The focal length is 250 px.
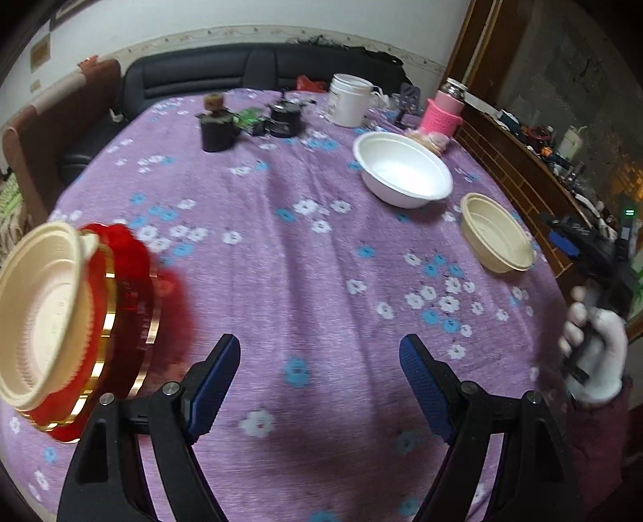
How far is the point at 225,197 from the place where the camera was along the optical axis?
0.279 metres

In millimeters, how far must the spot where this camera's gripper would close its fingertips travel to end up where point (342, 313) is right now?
90

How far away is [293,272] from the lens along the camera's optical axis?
23.3cm

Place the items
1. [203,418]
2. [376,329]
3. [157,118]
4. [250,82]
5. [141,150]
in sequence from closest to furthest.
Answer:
[203,418] → [376,329] → [141,150] → [157,118] → [250,82]

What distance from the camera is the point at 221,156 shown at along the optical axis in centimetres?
32.8

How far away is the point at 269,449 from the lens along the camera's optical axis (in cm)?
14.3

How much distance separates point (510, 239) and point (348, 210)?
0.287m

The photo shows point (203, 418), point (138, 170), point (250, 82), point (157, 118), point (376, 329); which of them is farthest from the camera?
point (250, 82)

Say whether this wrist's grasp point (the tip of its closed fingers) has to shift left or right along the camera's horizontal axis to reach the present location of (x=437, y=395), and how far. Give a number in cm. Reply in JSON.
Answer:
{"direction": "right", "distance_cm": 4.1}

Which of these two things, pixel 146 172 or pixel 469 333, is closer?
pixel 469 333

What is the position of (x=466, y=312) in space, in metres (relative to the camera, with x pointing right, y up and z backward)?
(0.170, -0.050, -0.249)

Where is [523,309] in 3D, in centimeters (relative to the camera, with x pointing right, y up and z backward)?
(29.9, -5.8, -26.9)

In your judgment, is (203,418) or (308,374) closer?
(203,418)

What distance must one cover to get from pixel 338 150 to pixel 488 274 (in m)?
0.305

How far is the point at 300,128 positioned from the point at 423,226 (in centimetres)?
28.0

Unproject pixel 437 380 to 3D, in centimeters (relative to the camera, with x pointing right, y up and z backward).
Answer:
(4.3, -4.0, -7.7)

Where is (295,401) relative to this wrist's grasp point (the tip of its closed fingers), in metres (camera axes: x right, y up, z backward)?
(-0.019, -0.065, -0.037)

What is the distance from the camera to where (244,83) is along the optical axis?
3.349ft

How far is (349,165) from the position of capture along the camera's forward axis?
35.9 centimetres

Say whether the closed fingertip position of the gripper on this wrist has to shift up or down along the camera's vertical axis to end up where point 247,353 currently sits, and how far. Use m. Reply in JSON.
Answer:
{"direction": "down", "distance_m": 0.032}

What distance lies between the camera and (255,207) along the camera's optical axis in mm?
275

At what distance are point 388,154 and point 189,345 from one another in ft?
1.209

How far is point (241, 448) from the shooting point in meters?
0.139

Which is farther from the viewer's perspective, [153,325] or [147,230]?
[147,230]

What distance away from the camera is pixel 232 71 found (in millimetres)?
968

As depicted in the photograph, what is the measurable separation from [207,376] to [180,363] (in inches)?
4.63

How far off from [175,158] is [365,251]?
32.1cm
